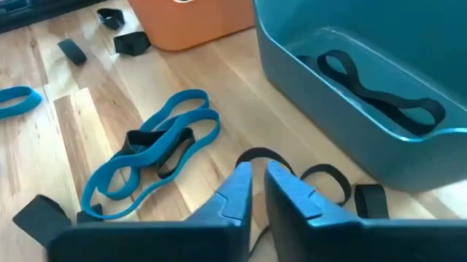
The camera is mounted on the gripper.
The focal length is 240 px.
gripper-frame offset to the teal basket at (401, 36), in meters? Right by 0.193 meters, up by 0.064 meters, forward by 0.219 meters.
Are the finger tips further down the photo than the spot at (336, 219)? No.
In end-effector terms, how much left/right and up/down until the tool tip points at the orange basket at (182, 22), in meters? Left by 0.082 meters, up by 0.081 meters.
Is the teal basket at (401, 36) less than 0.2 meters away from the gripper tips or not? No.
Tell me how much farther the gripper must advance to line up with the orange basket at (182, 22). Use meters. Around 0.240 meters.
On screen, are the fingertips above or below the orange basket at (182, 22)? Below.
